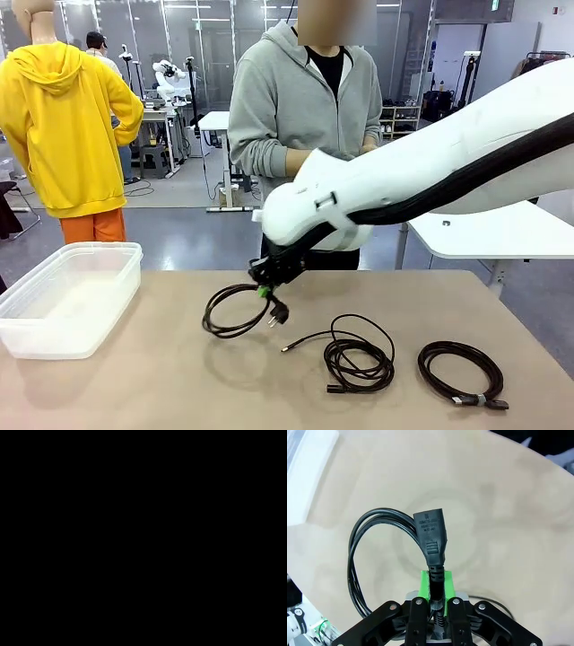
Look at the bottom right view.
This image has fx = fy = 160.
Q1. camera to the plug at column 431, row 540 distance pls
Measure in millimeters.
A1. 129mm

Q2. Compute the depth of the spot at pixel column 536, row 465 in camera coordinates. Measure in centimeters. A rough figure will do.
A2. 23cm

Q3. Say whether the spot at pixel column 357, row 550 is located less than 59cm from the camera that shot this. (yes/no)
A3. yes

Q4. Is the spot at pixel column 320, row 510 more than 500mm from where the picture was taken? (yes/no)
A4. no

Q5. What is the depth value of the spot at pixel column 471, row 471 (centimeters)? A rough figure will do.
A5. 26cm

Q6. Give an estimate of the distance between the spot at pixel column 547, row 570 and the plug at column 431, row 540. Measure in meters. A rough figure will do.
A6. 0.23m

